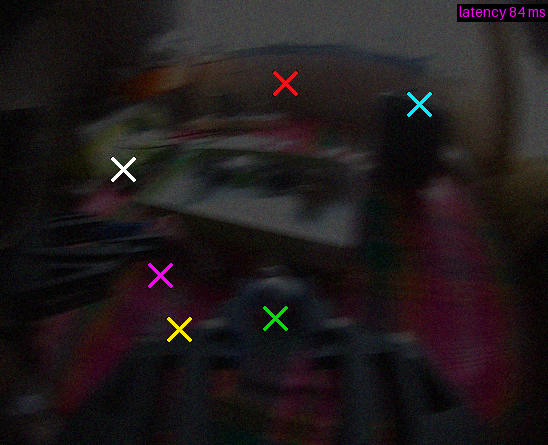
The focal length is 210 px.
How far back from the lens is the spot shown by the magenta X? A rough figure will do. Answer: 7 inches
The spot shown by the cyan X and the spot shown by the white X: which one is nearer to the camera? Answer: The spot shown by the cyan X
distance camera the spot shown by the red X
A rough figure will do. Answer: 20 inches
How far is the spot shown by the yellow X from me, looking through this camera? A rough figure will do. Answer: 6 inches
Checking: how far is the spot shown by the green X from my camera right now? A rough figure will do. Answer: 6 inches
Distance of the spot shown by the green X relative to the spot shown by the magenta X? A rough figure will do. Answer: 5 inches
